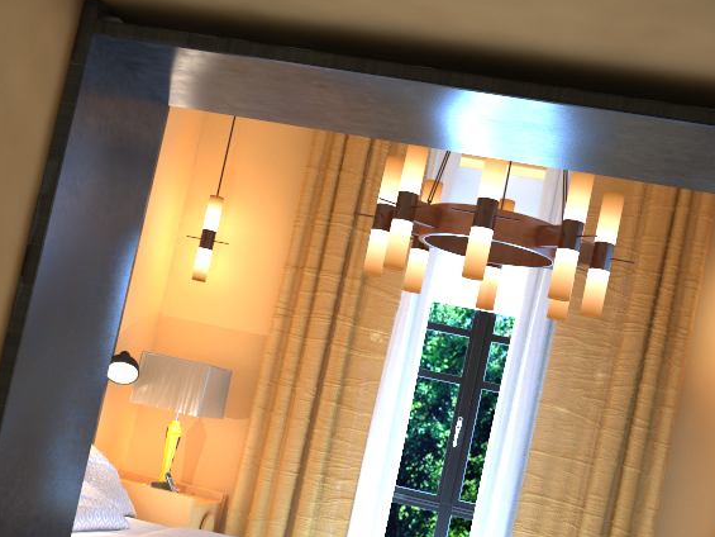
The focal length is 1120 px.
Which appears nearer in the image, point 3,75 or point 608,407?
point 3,75

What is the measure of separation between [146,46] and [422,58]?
68cm

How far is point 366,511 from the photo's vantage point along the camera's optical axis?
21.4 ft

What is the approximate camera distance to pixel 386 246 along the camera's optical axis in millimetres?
4974

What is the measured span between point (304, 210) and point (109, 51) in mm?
3978

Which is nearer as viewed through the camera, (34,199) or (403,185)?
(34,199)

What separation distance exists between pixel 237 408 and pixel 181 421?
37 cm

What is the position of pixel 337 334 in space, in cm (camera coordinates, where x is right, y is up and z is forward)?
(-12, -40, 668)

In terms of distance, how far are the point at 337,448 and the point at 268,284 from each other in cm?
113

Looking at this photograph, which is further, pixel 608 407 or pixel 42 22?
pixel 608 407

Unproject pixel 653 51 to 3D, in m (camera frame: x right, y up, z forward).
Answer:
(0.61, 0.45, 2.38)

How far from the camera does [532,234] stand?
4.65 metres

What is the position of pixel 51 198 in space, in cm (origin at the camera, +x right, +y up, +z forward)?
(-74, 17, 272)

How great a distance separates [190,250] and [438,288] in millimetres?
1589

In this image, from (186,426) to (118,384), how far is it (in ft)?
1.84

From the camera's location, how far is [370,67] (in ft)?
8.67

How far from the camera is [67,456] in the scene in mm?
3057

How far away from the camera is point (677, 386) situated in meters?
6.33

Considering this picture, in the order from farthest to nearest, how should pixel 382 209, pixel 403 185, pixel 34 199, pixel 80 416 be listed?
pixel 382 209
pixel 403 185
pixel 80 416
pixel 34 199

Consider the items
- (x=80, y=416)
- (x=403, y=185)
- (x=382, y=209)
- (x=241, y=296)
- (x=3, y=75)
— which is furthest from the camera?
(x=241, y=296)

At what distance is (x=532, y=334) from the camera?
21.5 feet

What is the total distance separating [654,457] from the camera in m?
6.31

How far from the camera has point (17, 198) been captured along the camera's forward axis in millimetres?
2624
